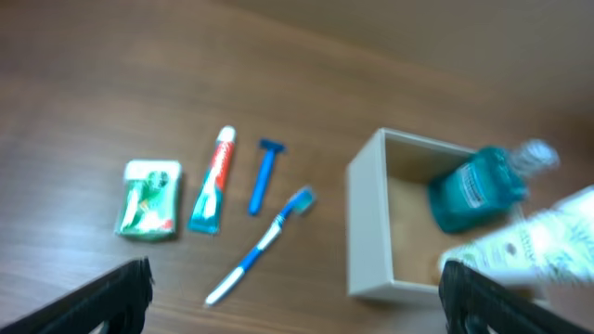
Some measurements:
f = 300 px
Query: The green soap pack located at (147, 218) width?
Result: Roughly 2.2 inches.
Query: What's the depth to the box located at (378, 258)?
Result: Roughly 12.3 inches.
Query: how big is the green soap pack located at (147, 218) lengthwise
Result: Roughly 3.6 inches.
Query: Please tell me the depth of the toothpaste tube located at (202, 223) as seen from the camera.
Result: Roughly 14.1 inches.
